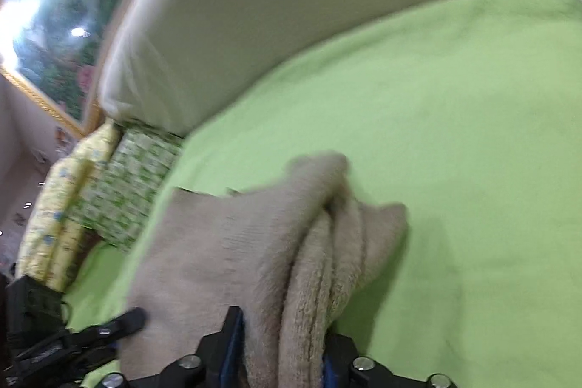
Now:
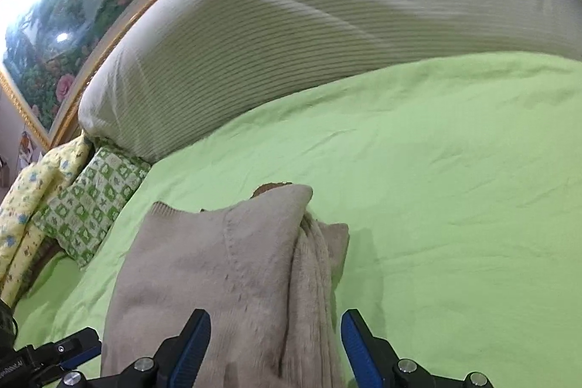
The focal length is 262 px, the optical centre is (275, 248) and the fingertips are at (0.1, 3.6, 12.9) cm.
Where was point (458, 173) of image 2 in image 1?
[550, 138]
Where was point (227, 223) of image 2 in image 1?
[242, 208]
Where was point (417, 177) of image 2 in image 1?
[498, 140]
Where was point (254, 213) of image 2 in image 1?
[269, 194]
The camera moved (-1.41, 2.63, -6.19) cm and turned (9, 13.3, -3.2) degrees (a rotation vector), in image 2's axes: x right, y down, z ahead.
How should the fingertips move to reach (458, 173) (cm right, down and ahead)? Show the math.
In image 1: (550, 138)
Lens distortion: too large to triangulate
Estimated depth: about 19.6 cm
Right of the camera: about 17.3 cm
Down from the camera: about -7.1 cm
From the fingertips = (right, down, depth) - fingertips = (17.3, -7.1, 19.6) - (0.1, 3.6, 12.9) = (17.2, -10.7, 6.7) cm
If I closed now, would that point be between the fingertips? no
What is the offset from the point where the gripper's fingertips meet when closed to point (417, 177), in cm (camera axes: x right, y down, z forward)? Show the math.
In image 1: (498, 140)
Lens distortion: too large to triangulate
Estimated depth: about 22.3 cm
Right of the camera: about 13.9 cm
Down from the camera: about -7.0 cm
From the fingertips = (right, down, depth) - fingertips = (13.9, -7.0, 22.3) - (0.1, 3.6, 12.9) = (13.8, -10.6, 9.4) cm
If I closed now, would that point be between the fingertips? no
